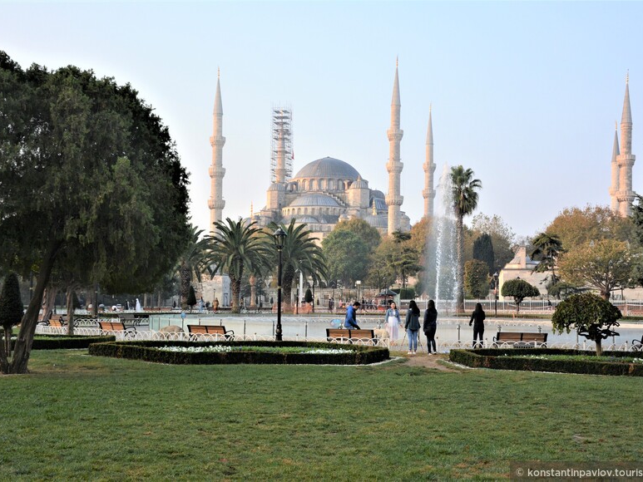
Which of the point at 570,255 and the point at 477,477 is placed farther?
the point at 570,255

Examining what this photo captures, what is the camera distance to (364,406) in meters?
9.88

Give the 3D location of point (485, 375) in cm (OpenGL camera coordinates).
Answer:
(263, -215, -1348)

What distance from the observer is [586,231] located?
6505 centimetres

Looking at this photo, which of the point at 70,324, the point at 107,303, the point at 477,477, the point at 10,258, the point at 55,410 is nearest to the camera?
the point at 477,477

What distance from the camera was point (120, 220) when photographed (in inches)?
505

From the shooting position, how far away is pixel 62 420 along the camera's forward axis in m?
8.68

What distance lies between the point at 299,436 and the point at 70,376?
6.31 meters

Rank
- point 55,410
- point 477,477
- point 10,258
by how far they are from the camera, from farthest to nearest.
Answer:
point 10,258 → point 55,410 → point 477,477

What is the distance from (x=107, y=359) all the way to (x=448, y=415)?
8918 millimetres

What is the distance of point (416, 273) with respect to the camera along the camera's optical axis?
7229cm

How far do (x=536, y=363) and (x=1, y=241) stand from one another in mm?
9097

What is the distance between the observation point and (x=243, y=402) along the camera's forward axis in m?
10.1

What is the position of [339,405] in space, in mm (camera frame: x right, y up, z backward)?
(216, -1950, -9917)

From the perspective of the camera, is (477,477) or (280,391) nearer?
(477,477)

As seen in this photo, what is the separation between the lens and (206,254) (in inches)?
1768

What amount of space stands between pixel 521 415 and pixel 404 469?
9.70 feet

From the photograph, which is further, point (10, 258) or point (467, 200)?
point (467, 200)

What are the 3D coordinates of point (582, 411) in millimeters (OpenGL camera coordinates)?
(2967, -1942, -9573)

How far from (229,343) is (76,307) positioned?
30.3 meters

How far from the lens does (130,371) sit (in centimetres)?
1390

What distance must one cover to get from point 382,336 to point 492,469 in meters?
15.0

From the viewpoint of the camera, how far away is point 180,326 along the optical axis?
2449 cm
